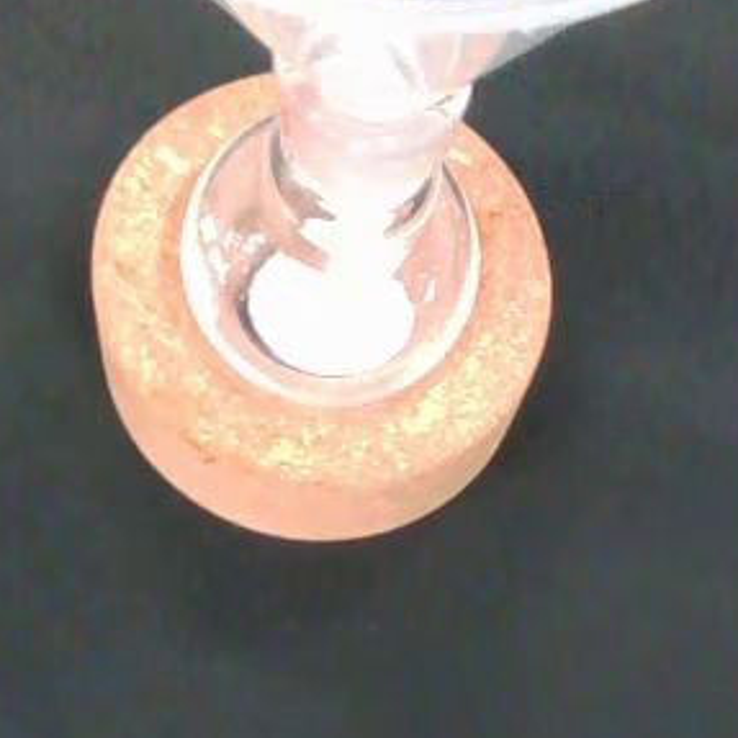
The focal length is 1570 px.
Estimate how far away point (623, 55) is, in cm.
32.7
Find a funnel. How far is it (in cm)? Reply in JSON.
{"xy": [338, 281], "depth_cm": 25.5}
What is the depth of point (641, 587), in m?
0.29
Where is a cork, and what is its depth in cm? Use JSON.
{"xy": [294, 471], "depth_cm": 26.1}
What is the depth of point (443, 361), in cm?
26.8
